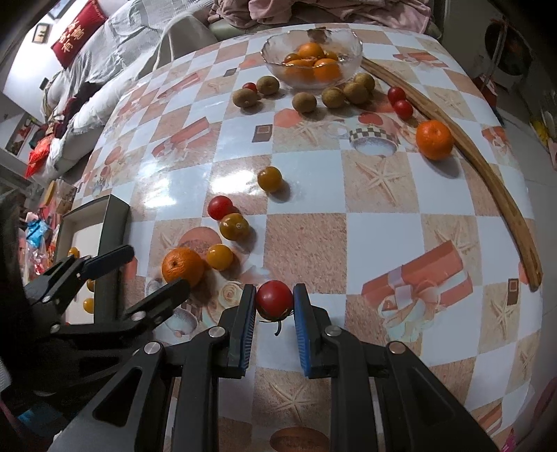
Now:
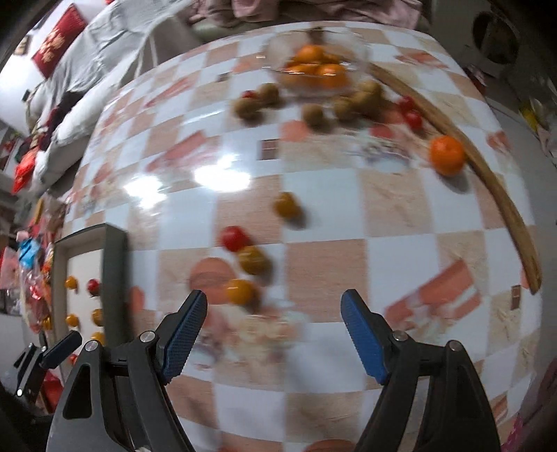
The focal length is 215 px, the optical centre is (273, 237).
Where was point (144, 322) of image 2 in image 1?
[135, 288]
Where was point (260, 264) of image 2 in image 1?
[238, 229]
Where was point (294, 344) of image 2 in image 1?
hidden
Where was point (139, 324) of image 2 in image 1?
[129, 290]
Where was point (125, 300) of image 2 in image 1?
[120, 268]
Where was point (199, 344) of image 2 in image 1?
[181, 310]
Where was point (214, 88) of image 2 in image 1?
[222, 82]
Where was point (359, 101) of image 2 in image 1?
[348, 90]
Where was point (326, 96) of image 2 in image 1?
[319, 88]
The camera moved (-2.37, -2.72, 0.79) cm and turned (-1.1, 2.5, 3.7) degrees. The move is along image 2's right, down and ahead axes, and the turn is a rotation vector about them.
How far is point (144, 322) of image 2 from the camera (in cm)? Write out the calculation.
Same point in image 1: (135, 288)
Lens distortion: too large to triangulate
Estimated depth ≈ 18.8 cm
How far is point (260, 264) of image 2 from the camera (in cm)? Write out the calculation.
Same point in image 1: (238, 229)
Lens distortion: small
Corrected for the turn = (238, 229) rotated by (1.1, -2.5, -3.7) degrees = (228, 227)
Disparity in y = 227 - 264 = -37 px
Pixels from centre = 227 - 237 = -10 px
Depth = (focal length · move down - pixels from centre · move ahead) / disparity = (215 · (-2.72) - (-10) · 0.79) / (-37) = (-584.8 - (-7.9)) / (-37) = -576.9 / (-37) = 15.6 cm
